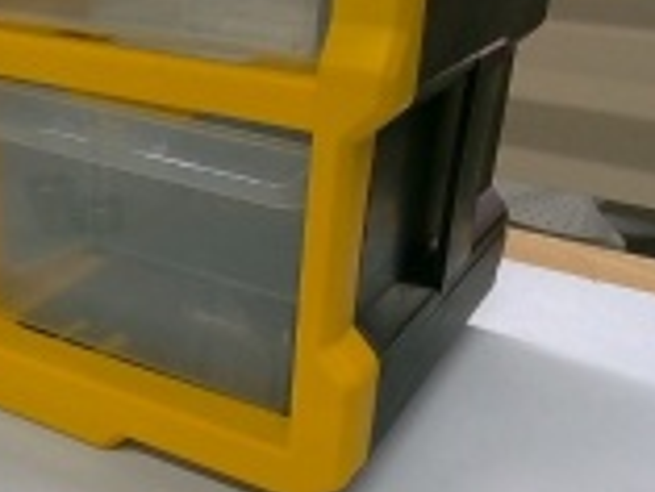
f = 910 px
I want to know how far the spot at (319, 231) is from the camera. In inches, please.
8.4 in.
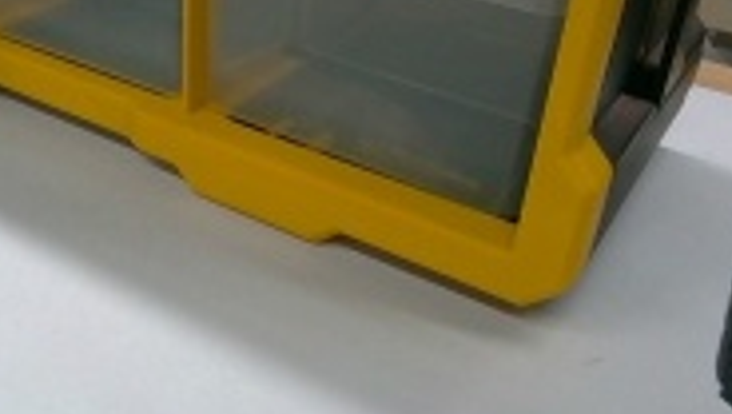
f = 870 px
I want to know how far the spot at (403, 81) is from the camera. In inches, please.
9.9 in.
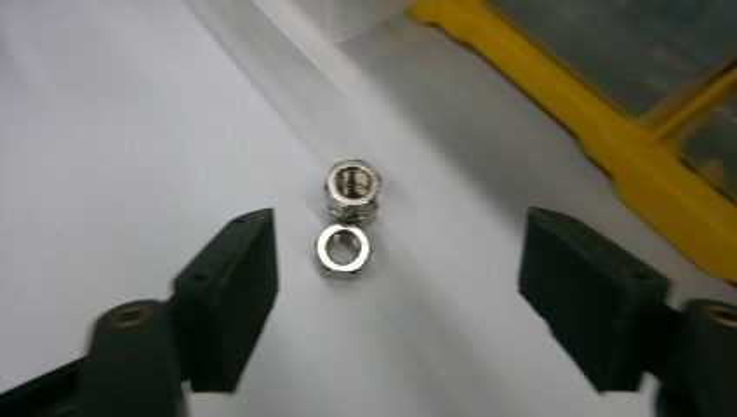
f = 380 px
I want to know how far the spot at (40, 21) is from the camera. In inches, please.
7.9 in.
